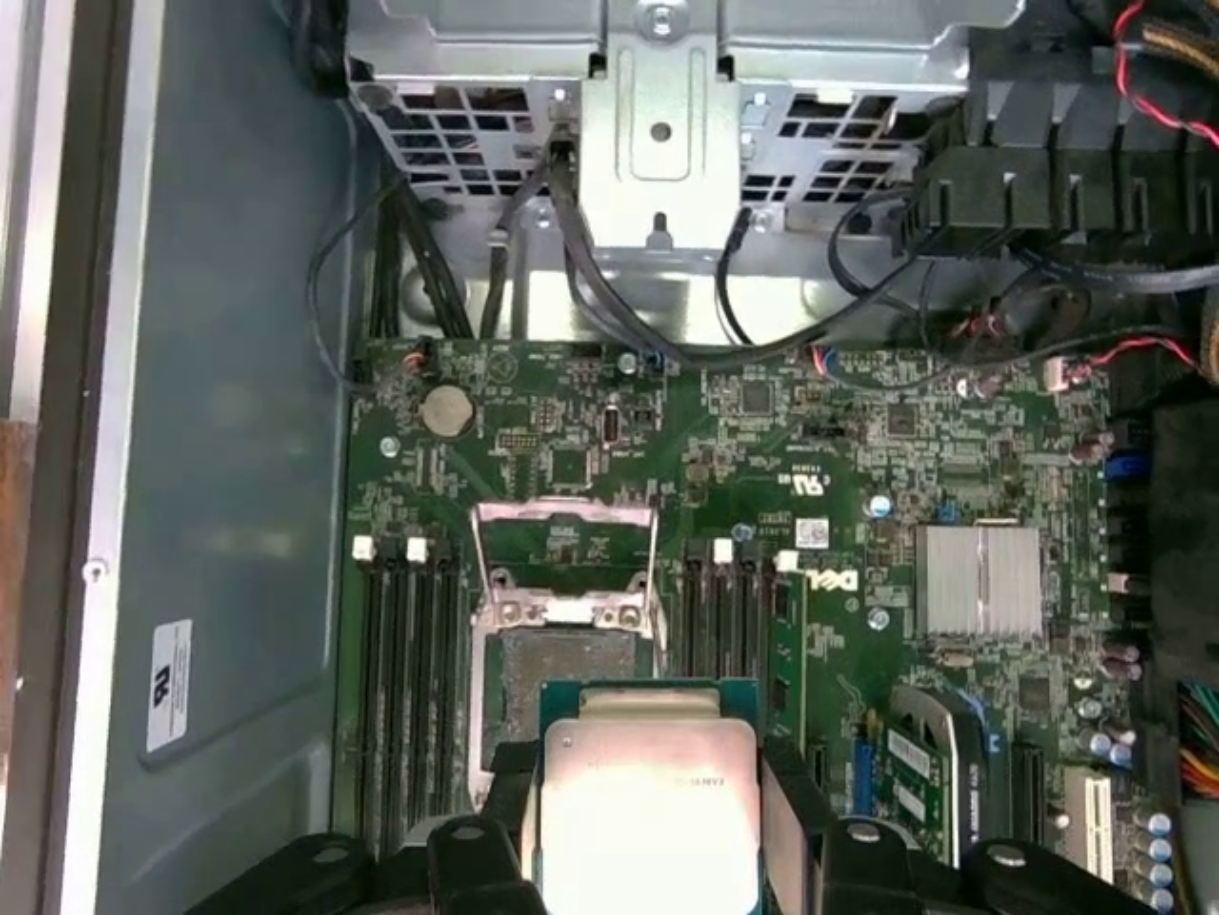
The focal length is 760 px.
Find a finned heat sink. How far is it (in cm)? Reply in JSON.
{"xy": [981, 578], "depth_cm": 28.5}
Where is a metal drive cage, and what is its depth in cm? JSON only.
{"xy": [658, 115], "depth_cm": 22.7}
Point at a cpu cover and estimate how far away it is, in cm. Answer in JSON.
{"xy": [566, 557], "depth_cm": 29.7}
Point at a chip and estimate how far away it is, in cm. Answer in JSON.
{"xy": [648, 811], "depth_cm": 14.6}
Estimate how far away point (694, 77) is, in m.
0.228
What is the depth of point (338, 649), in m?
0.296
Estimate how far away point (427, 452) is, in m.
0.302
